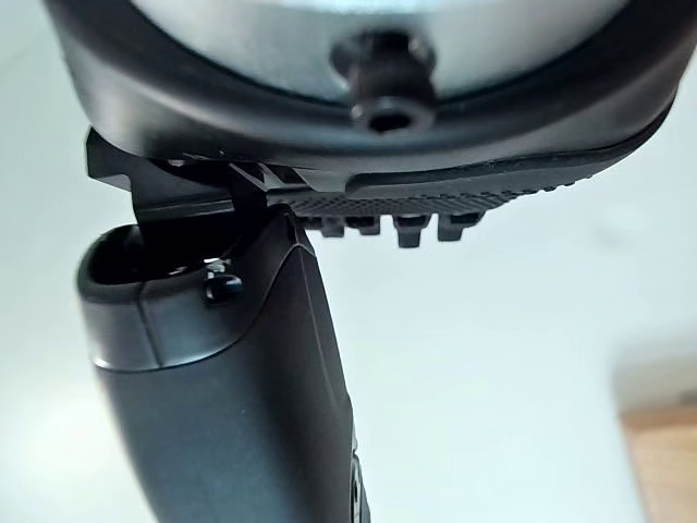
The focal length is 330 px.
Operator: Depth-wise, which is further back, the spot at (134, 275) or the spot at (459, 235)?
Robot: spot at (459, 235)
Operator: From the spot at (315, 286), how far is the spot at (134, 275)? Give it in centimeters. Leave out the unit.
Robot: 3.5
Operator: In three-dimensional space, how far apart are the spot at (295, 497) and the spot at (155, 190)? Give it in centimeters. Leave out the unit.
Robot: 6.3
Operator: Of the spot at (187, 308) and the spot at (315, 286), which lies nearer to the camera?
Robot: spot at (187, 308)
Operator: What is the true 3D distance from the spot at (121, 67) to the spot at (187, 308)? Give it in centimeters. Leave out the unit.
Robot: 3.5
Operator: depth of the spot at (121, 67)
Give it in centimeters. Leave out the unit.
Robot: 4.4
